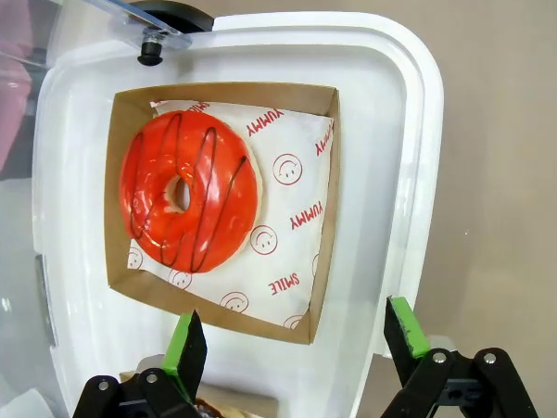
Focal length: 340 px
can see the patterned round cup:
Nope.
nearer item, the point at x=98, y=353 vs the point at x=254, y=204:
The point at x=254, y=204.
